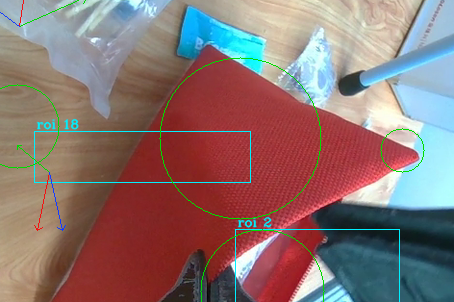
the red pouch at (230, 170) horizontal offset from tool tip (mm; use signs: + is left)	-8
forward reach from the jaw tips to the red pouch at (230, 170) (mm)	24
